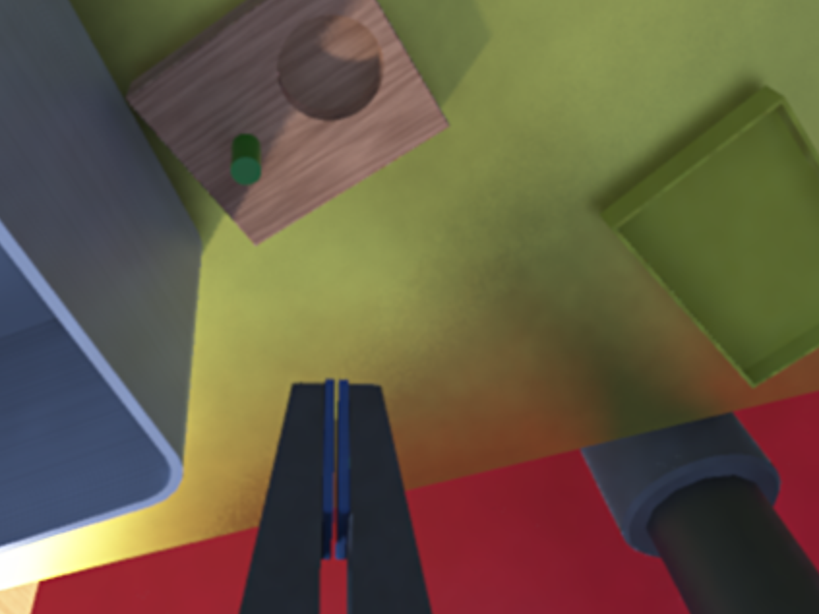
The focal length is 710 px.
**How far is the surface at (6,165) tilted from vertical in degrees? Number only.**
0

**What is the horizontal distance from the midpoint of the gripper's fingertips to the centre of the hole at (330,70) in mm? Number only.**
26

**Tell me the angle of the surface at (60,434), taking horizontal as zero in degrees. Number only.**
90

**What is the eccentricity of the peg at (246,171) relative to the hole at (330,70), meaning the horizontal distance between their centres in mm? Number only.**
39

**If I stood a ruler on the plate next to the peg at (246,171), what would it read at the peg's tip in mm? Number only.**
18

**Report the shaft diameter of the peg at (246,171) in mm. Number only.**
10

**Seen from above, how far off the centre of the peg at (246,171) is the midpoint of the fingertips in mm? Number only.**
17

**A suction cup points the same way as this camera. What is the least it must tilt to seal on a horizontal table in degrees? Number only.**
40

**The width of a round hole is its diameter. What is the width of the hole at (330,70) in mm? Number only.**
35

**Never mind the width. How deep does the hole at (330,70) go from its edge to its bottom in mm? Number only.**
10

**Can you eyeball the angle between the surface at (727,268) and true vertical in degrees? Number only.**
90

